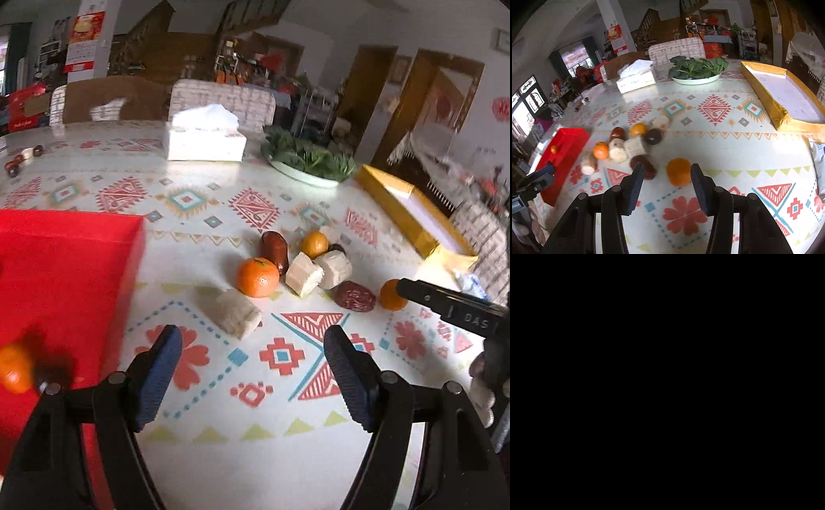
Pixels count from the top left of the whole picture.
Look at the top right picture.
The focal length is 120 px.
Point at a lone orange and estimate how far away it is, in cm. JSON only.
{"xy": [679, 172], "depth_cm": 13.0}
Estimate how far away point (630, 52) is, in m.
0.76
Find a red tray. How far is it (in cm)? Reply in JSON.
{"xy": [568, 137], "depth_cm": 33.1}
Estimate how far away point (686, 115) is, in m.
0.24
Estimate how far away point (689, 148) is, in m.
0.19
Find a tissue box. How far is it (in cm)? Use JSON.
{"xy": [635, 78], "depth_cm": 37.7}
